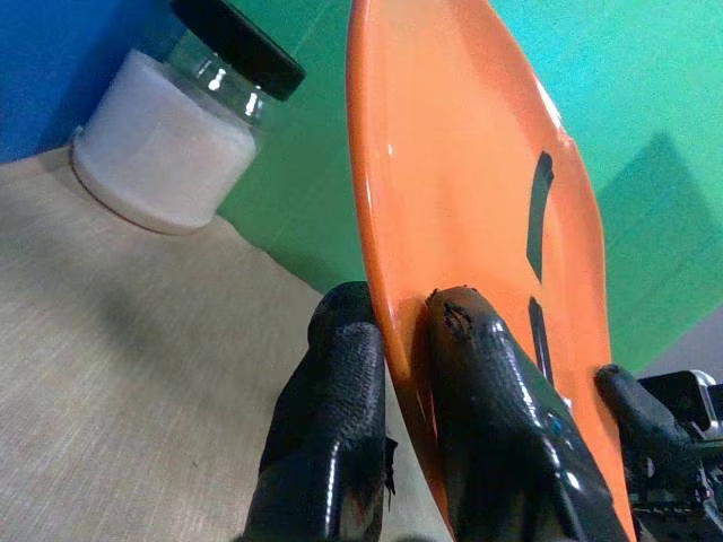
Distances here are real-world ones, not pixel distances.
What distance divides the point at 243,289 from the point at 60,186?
0.480 feet

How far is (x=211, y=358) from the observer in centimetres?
28.4

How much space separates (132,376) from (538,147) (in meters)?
0.223

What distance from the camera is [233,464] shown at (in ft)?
0.764

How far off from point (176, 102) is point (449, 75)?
23.0 centimetres

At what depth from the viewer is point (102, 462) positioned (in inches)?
7.34

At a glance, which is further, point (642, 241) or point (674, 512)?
point (642, 241)

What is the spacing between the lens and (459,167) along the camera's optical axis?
0.139 m

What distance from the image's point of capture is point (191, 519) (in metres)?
0.194

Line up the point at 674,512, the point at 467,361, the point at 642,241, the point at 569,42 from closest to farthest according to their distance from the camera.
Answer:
the point at 467,361
the point at 674,512
the point at 569,42
the point at 642,241

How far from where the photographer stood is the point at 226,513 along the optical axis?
20.9 centimetres

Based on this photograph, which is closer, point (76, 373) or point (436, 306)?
point (436, 306)

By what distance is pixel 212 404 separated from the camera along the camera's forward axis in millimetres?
255

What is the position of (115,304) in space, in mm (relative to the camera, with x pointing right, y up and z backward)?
(-141, -19, -260)

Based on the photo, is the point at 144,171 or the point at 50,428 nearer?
the point at 50,428

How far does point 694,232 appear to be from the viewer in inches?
20.11

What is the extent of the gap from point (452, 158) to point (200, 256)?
284 millimetres

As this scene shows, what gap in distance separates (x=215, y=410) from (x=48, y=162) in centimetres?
21.4

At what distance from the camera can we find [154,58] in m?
0.310

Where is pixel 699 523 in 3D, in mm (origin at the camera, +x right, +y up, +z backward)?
(175, -132, -242)

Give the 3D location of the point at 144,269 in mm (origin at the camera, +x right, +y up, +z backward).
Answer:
(-147, 1, -305)

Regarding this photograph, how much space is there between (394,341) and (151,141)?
300mm

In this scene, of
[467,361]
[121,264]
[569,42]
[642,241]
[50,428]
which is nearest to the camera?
[467,361]
